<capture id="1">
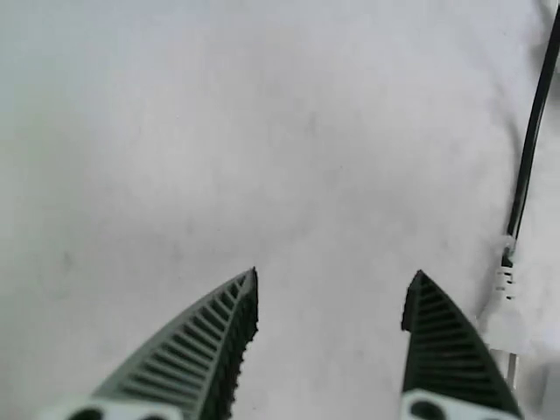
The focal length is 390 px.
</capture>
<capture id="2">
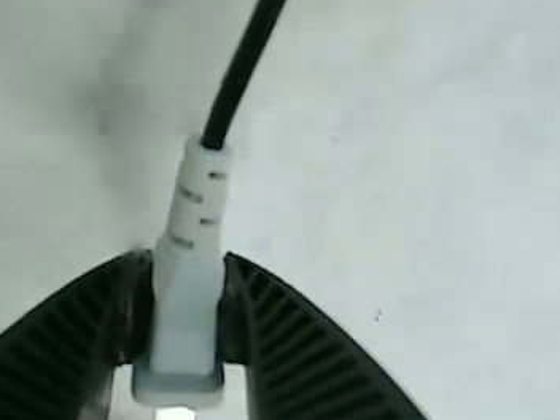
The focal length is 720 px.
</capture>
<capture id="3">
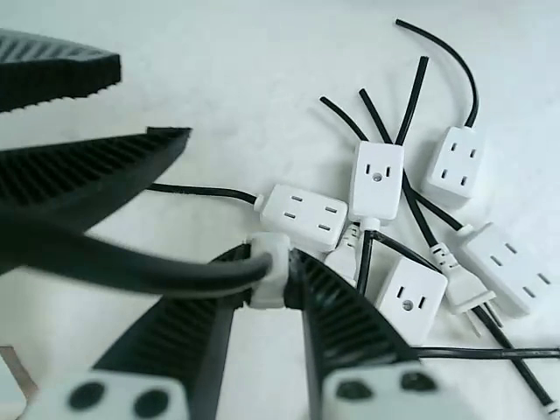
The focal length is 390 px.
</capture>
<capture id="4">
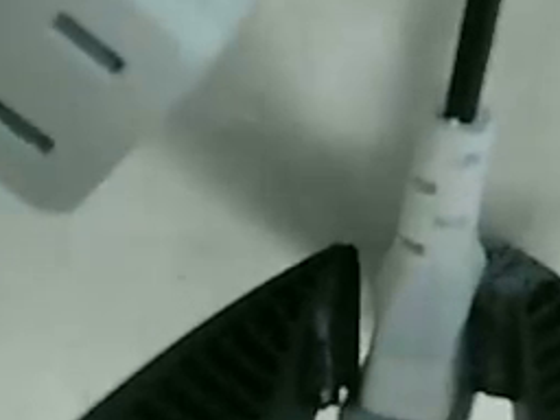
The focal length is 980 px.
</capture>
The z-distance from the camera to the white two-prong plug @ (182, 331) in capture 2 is 12.3 cm.
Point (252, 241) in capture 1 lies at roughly 20.3 cm from the camera.
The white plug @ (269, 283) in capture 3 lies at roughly 12.1 cm from the camera.
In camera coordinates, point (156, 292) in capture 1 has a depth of 20.1 cm.
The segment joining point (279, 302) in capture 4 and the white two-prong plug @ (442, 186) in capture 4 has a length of 2.4 cm.
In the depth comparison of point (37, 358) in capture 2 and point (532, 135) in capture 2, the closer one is point (37, 358) in capture 2.
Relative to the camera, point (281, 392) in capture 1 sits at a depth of 18.7 cm.
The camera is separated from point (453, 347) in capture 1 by 8.9 cm.
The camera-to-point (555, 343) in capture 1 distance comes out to 18.4 cm.
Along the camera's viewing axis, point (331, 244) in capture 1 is 20.0 cm out.
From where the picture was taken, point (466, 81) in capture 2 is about 12.7 cm away.
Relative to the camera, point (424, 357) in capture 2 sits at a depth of 16.6 cm.
